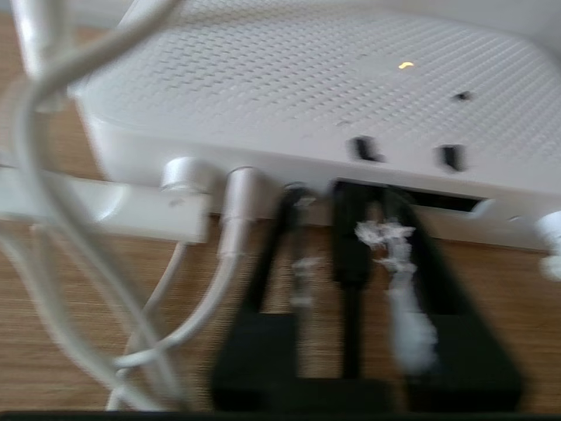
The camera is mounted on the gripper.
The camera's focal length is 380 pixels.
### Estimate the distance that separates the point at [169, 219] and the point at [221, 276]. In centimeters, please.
roughly 2.1 cm

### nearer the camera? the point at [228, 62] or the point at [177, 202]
the point at [177, 202]

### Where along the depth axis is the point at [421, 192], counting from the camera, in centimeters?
roughly 12.6 cm

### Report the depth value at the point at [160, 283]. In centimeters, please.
roughly 12.2 cm

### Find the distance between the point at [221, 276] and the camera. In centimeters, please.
roughly 10.7 cm

